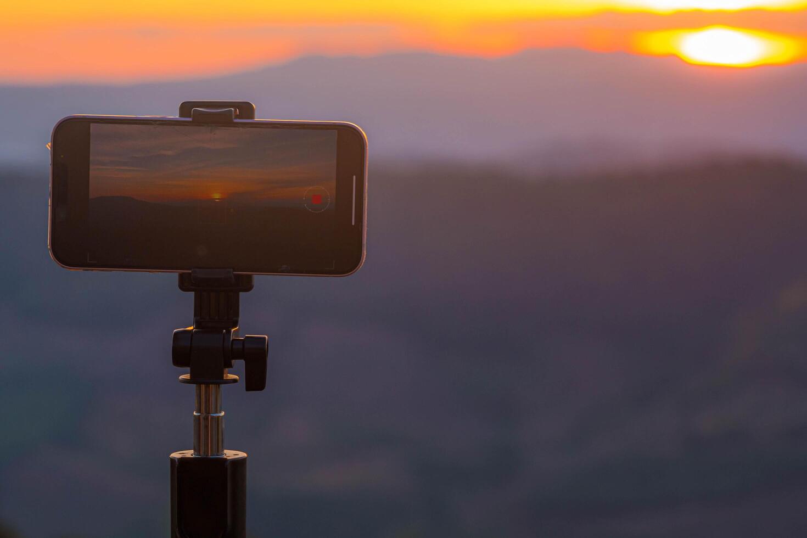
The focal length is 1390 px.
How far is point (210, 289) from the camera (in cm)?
67.0
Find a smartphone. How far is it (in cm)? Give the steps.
Pixel: (207, 195)
Endpoints: (50, 190), (365, 200)
Span in the image = √((365 − 50)² + (200 − 190)²) = 315 px
Physical span ≈ 15.1 cm
Depth = focal length × physical span / span in the image = 1390 × 15.1 / 315 = 66.6 cm
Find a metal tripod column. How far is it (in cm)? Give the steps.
Pixel: (208, 422)
Endpoints: (208, 385), (209, 457)
Span in the image = √((209 − 208)² + (457 − 385)²) = 72 px
Physical span ≈ 3.6 cm
Depth = focal length × physical span / span in the image = 1390 × 3.6 / 72 = 69.5 cm
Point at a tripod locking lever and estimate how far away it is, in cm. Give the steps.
Pixel: (252, 359)
Endpoints: (247, 335), (259, 390)
Span in the image = √((259 − 247)² + (390 − 335)²) = 56 px
Physical span ≈ 2.7 cm
Depth = focal length × physical span / span in the image = 1390 × 2.7 / 56 = 67.0 cm
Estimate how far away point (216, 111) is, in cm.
65.8
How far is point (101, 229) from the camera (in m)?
0.662
